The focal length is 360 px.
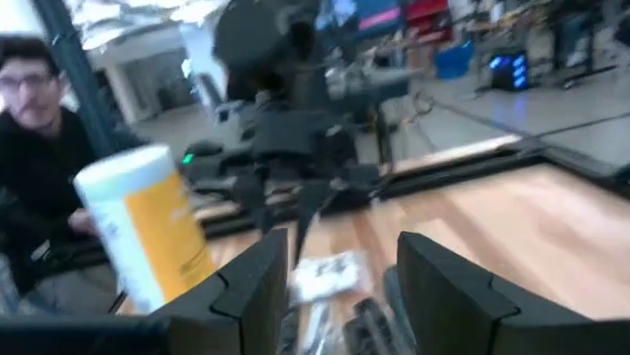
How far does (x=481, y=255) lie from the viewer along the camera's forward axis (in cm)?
45.0

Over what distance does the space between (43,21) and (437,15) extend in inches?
221.74

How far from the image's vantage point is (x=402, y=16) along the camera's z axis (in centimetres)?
86.6

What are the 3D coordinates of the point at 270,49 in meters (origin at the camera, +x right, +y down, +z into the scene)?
(-0.036, -0.102, 0.287)

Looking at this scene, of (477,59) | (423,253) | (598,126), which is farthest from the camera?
(477,59)

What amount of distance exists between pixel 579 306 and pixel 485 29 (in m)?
5.55

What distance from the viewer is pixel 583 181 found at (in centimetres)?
55.6

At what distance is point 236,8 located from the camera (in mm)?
302

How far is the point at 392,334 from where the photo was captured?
0.34 metres

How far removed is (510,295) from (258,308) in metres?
0.05

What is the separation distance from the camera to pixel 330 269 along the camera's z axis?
460 millimetres

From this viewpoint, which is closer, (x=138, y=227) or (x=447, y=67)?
(x=138, y=227)

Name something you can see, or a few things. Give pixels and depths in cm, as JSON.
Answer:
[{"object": "white cup", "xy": [152, 229], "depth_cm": 39.9}]

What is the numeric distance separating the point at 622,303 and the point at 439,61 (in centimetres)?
578.9

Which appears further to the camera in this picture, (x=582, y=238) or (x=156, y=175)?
(x=582, y=238)

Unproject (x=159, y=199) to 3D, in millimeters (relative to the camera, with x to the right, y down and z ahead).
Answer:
(-175, 25, 400)

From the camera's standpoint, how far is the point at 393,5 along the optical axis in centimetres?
86.9

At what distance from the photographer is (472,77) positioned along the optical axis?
18.021 feet
